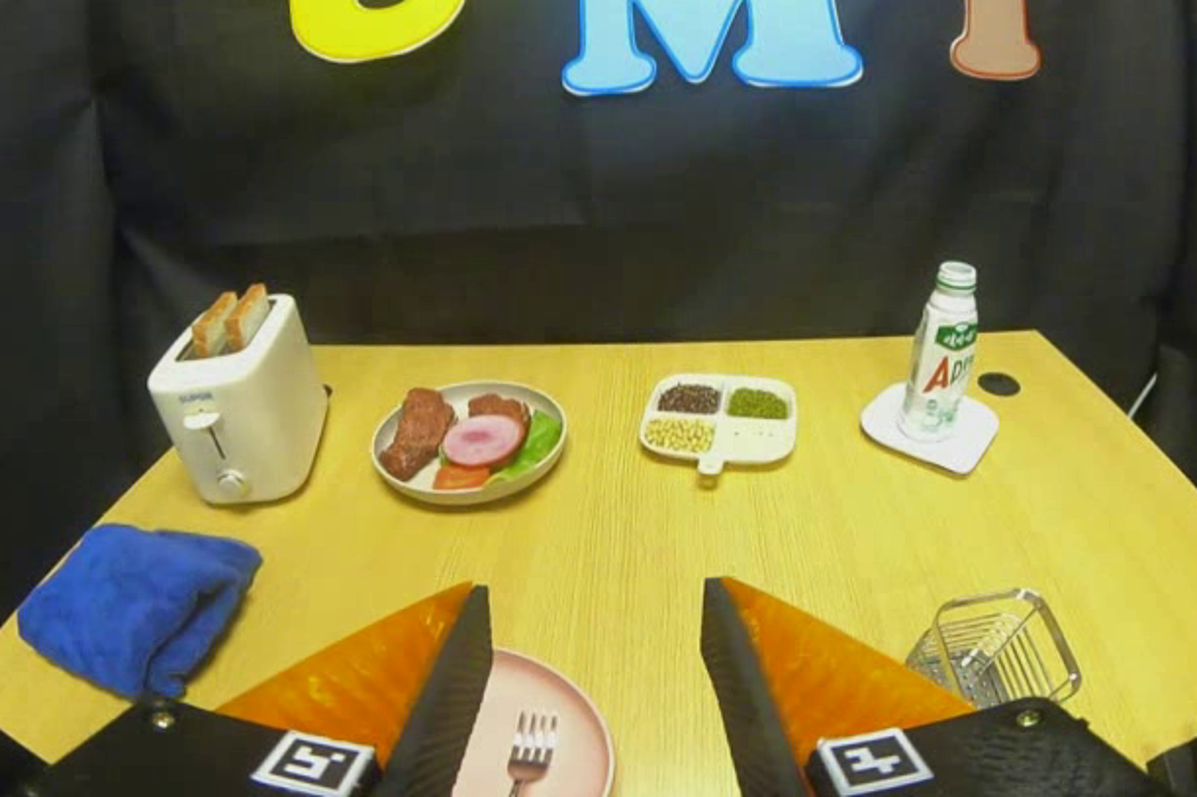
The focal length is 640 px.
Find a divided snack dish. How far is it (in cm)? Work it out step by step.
Position in the image: (692, 431)
Edges: (642, 418), (796, 432)
Size in pixels = sqrt((796 - 642)^2 + (432 - 418)^2) = 155 px
Actual size: about 16.4 cm
Depth = focal length * actual size / size in pixels = 640 * 16.4 / 155 = 67.7 cm
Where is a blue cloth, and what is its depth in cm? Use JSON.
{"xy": [126, 617], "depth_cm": 31.9}
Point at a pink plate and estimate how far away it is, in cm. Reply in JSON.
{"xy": [526, 686], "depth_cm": 34.6}
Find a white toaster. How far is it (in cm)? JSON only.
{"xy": [239, 402], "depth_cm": 50.8}
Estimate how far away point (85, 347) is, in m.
0.90
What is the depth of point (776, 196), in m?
0.80
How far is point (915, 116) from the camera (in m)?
0.72
